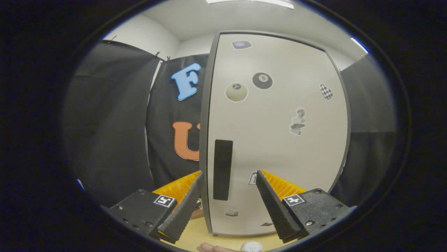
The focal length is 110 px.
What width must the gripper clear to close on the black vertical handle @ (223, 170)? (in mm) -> 36 mm
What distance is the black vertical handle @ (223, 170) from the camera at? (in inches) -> 9.0 in
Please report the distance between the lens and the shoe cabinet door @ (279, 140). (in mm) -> 212 mm
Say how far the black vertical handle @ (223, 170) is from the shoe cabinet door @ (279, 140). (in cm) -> 13.6 cm
